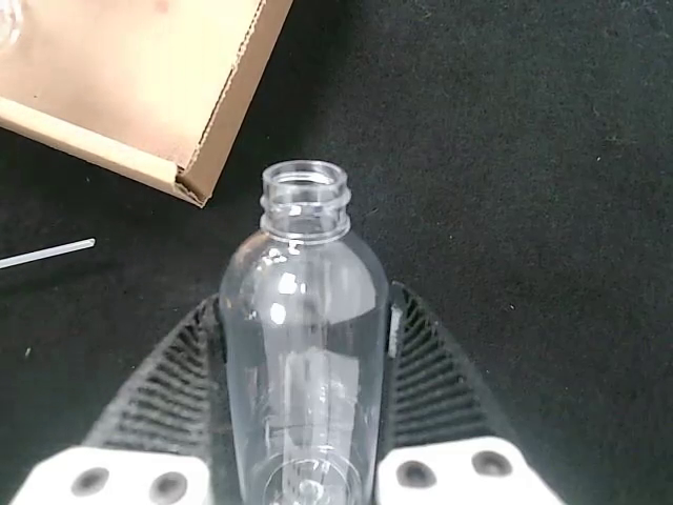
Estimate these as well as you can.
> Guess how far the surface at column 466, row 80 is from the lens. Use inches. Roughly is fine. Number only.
8
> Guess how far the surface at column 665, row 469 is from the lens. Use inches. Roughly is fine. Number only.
8
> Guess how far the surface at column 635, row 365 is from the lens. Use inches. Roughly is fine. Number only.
8
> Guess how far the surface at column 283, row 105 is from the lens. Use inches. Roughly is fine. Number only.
8
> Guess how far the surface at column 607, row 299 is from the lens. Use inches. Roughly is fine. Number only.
8
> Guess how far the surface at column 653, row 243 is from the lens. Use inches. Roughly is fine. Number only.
8
